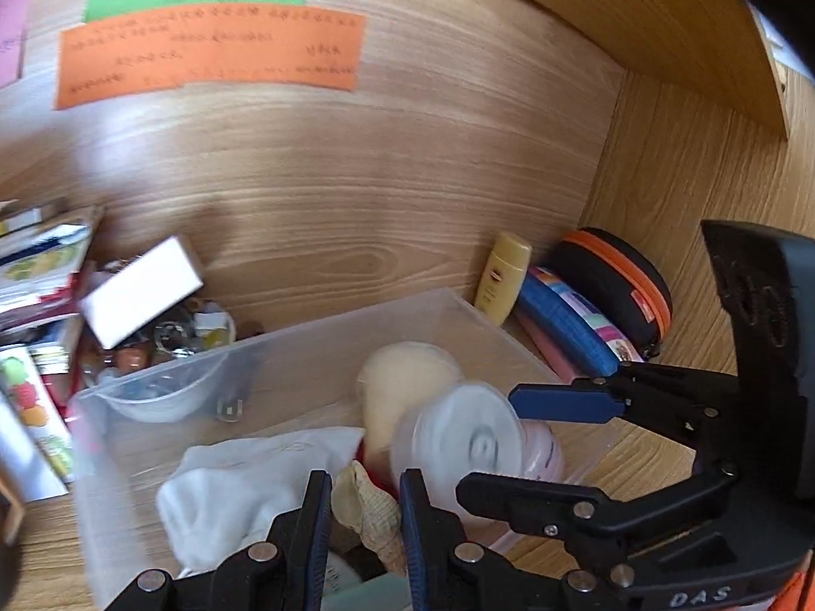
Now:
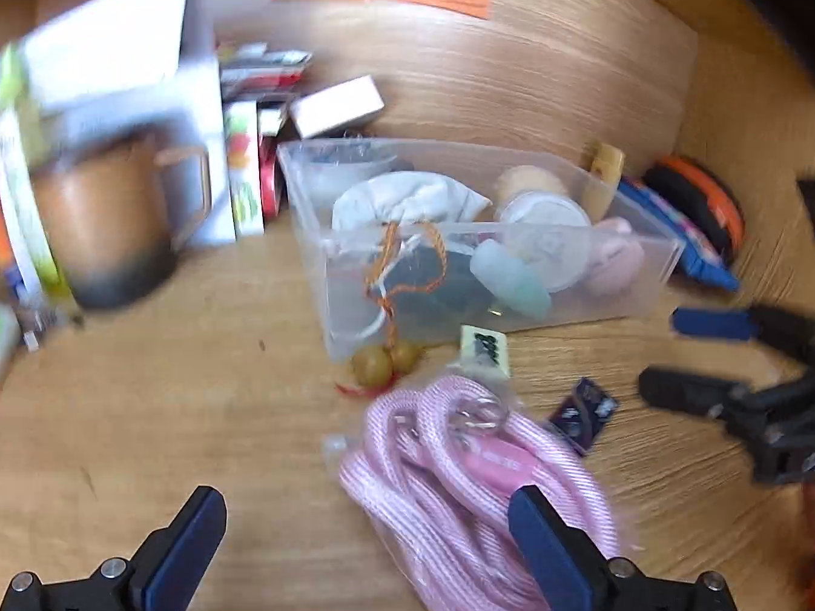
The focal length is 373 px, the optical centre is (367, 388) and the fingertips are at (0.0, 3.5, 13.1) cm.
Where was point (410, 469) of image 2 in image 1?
out of view
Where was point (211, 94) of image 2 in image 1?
out of view
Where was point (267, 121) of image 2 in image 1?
[49, 359]
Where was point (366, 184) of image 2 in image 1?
[190, 481]
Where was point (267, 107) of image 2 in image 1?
[45, 334]
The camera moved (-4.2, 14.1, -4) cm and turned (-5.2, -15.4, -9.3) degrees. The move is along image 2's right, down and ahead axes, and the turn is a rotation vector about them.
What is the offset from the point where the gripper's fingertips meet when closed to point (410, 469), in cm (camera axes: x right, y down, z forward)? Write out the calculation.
Same point in image 1: out of view, so can't triangulate
Depth by eye ≈ 12.8 cm
Right of the camera = (x - centre x) × depth / focal length = (410 - 367) × 12.8 / 373 = 1.5 cm
Down from the camera = (y - centre y) × depth / focal length = (469 - 388) × 12.8 / 373 = 2.8 cm
From the fingertips = (right, down, depth) - fingertips = (1.5, 2.8, 12.8) - (0.0, 3.5, 13.1) = (1.5, -0.7, -0.3) cm
Between the fingers? yes
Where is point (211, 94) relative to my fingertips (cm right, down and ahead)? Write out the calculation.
Same point in image 1: out of view, so can't triangulate
Depth by eye ≈ 17.1 cm
Right of the camera ≈ -10.2 cm
Down from the camera ≈ -19.3 cm
From the fingertips = (right, down, depth) - fingertips = (-10.2, -19.3, 17.1) - (0.0, 3.5, 13.1) = (-10.2, -22.8, 4.0) cm
Between the fingers? no
